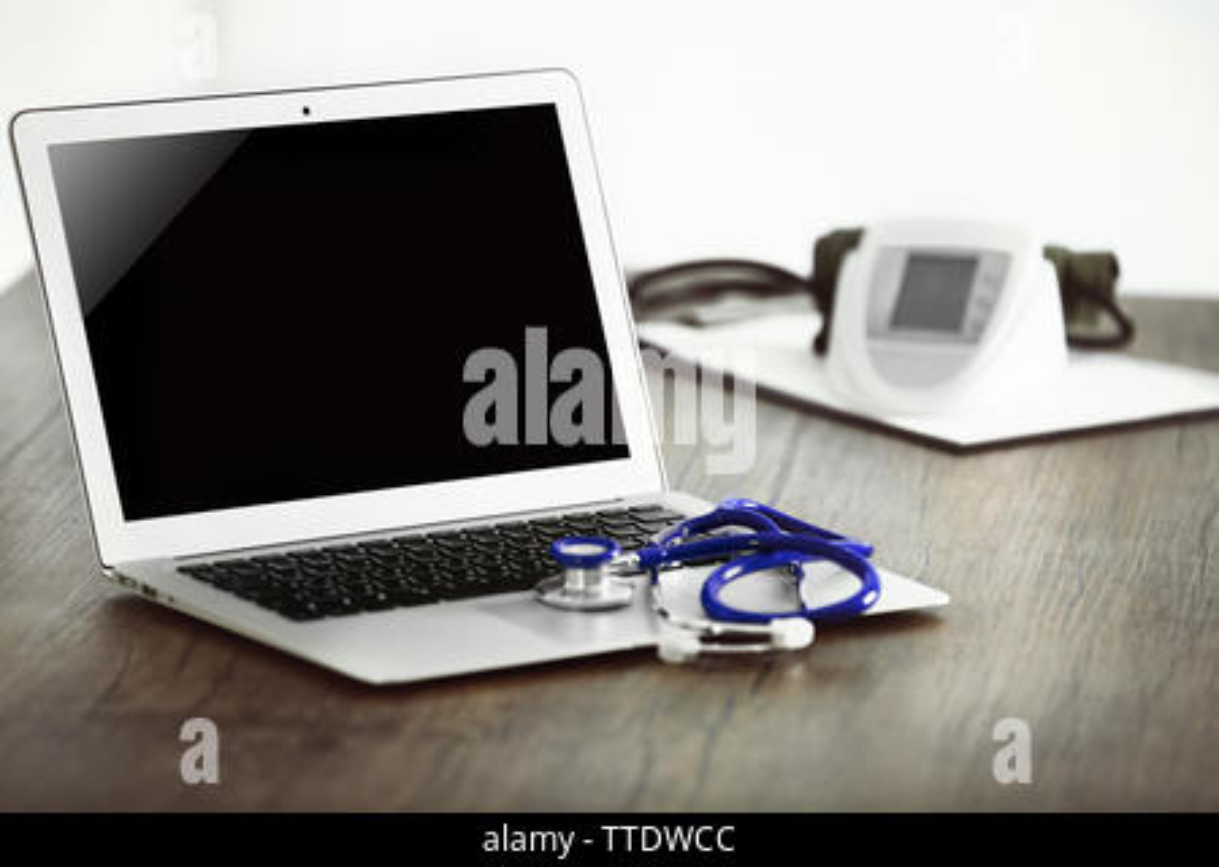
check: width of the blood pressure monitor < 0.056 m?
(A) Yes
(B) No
(B) No
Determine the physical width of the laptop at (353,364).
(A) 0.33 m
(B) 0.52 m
(A) 0.33 m
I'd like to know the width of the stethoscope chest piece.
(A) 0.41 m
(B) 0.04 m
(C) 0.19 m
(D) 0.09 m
(B) 0.04 m
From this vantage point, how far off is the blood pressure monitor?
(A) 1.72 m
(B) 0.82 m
(A) 1.72 m
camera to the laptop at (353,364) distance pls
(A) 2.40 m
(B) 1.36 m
(B) 1.36 m
